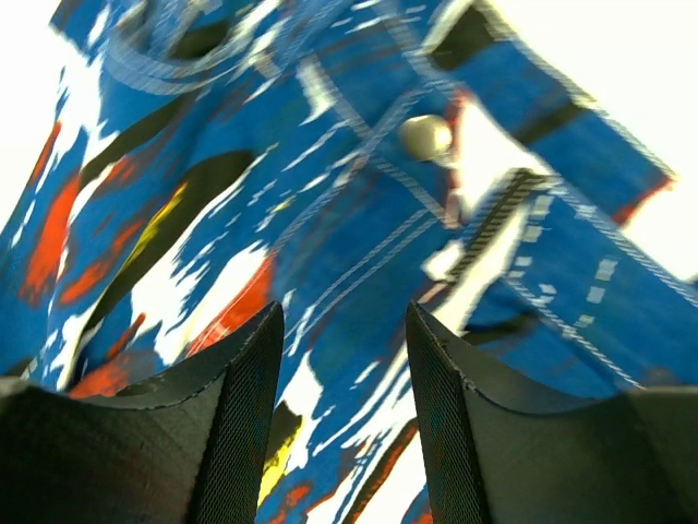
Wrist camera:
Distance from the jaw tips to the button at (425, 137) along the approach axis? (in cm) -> 5.7 cm
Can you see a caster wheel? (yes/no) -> no
